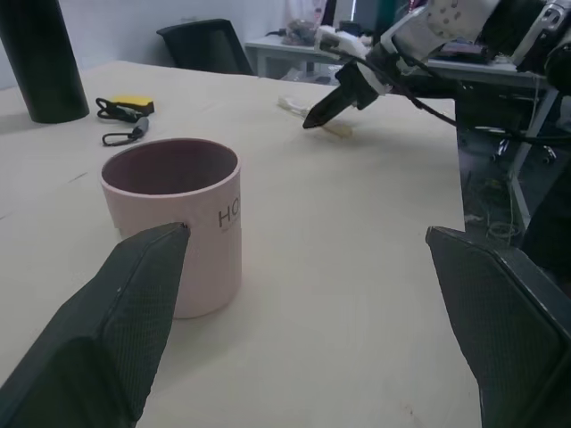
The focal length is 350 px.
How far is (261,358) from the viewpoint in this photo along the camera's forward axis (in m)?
0.197

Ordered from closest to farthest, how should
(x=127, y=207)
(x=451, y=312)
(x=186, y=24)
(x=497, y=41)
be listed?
(x=451, y=312) → (x=127, y=207) → (x=497, y=41) → (x=186, y=24)

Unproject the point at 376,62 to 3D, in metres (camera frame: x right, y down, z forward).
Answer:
(0.111, -0.185, 0.424)

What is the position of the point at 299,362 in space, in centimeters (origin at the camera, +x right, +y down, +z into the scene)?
(0.8, 8.2, 19.6)

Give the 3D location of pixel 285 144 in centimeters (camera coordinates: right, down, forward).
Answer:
(0.0, -9.4, 46.2)

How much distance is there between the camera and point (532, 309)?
6.1 cm

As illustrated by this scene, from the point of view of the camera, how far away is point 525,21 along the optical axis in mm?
349

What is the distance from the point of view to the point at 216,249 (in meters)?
0.198

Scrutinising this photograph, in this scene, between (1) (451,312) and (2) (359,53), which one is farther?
(2) (359,53)

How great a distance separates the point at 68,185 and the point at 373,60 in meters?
0.370

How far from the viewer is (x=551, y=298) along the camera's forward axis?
2.41 inches

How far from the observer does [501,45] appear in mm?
368

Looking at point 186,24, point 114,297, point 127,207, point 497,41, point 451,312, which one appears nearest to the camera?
point 114,297

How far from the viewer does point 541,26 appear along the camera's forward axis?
13.52 inches

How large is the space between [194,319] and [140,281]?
0.159 metres

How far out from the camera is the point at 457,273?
8.6 cm

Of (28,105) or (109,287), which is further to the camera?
(28,105)

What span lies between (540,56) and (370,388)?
0.375 meters

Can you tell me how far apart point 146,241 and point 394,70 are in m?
0.425

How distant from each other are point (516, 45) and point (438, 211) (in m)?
0.199

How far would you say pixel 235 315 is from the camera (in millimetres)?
221

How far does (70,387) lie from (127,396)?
0.011 m
